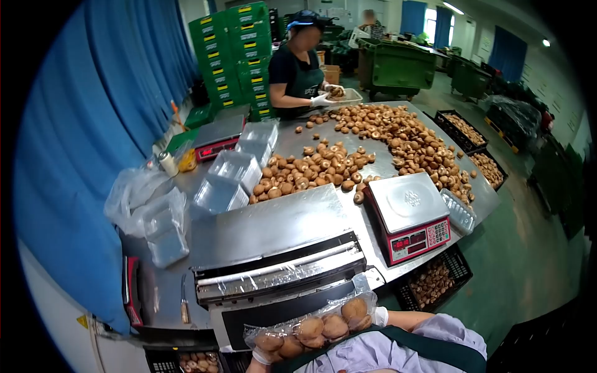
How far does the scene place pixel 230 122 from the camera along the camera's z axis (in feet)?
3.278

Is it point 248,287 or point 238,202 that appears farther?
point 238,202

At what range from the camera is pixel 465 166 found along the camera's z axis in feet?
2.715

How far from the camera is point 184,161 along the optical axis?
0.896 meters

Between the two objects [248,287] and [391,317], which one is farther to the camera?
[248,287]

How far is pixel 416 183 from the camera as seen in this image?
0.662 metres

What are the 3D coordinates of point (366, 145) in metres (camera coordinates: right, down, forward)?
(0.324, -0.240, 0.948)

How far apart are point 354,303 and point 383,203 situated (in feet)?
1.420

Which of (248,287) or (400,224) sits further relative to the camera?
(400,224)

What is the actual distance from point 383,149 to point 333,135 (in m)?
0.286

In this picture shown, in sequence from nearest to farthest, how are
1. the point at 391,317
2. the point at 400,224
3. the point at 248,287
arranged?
the point at 391,317
the point at 248,287
the point at 400,224

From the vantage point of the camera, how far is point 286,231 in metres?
0.543

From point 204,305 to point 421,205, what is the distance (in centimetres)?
79.7

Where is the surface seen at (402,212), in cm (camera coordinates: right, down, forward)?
(34.2, 7.4, 60.5)

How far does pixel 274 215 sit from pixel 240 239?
123 mm

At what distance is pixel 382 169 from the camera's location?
2.803ft

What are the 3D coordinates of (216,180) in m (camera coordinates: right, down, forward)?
(-0.338, -0.041, 0.673)

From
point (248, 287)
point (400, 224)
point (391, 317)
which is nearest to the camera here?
point (391, 317)

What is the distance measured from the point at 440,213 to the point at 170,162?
1.294 meters

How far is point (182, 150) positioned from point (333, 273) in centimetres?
92.7

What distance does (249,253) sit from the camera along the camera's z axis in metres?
0.505

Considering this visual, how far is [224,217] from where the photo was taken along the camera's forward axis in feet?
1.818

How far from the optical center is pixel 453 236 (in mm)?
603
